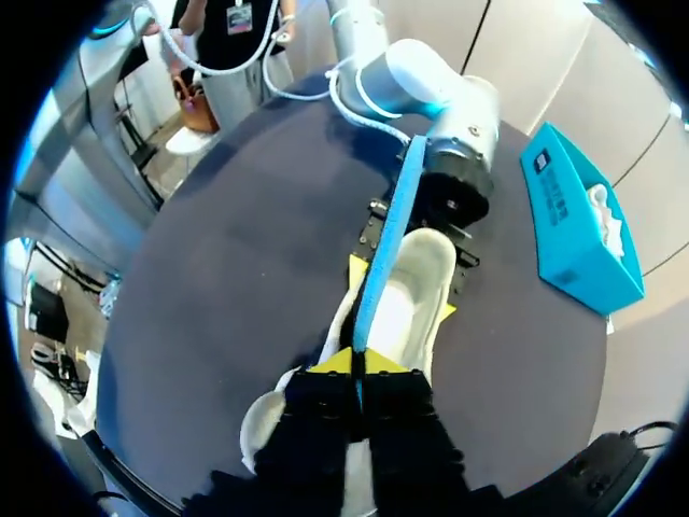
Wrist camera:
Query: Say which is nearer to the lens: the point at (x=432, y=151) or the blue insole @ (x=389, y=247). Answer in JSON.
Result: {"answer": "blue insole @ (x=389, y=247)"}
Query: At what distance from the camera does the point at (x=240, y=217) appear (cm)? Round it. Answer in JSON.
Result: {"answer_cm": 28}
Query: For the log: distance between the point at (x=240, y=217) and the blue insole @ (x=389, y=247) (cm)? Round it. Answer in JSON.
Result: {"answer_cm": 26}
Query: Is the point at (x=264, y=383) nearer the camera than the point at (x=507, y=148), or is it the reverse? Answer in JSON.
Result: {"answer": "point at (x=264, y=383)"}
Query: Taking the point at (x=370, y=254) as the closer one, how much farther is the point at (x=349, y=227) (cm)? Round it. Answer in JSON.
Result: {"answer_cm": 7}
